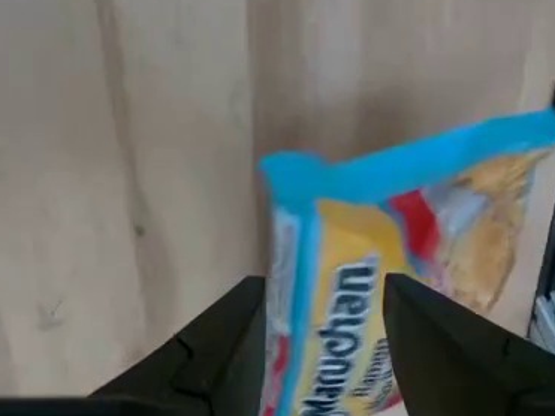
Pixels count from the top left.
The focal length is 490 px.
How far away does the point at (442,332) sit from the point where this was shot (millimetres)?
about 76 millimeters
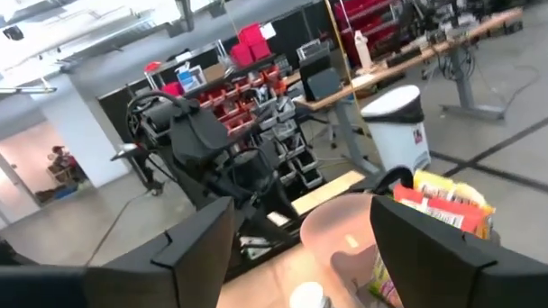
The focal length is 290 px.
How far away does the point at (251,131) sit from the point where this was shot (millimetres)?
about 2234 millimeters
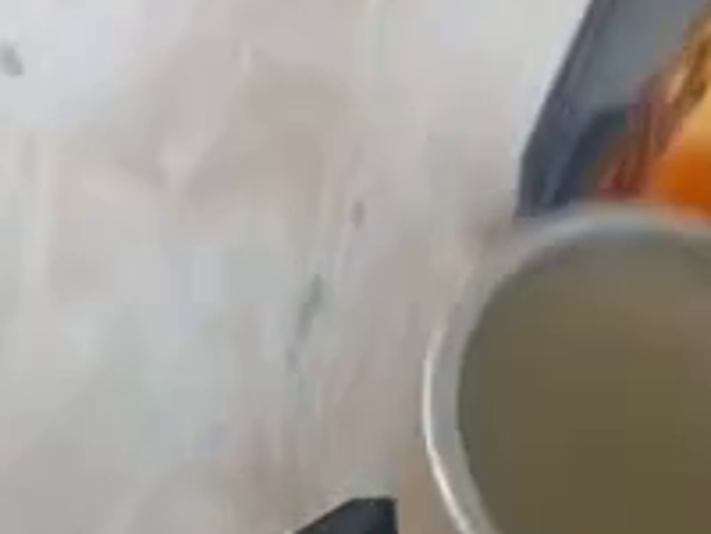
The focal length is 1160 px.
How far away does the point at (101,240) sit from the point where this was shot (millimetres)?
about 260 millimeters
